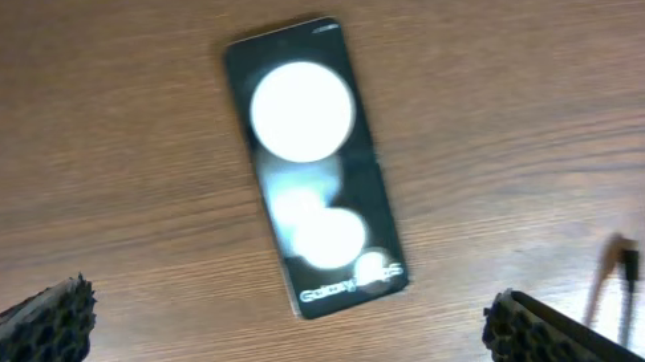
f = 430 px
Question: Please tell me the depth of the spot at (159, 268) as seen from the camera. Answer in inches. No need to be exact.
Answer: 10

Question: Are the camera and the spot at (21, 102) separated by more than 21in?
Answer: no

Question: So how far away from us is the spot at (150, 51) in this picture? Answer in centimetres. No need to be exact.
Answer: 23

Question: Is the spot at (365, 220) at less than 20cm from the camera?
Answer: no

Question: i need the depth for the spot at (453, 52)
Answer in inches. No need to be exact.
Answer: 10

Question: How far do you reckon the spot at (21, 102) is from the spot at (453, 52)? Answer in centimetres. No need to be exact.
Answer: 25

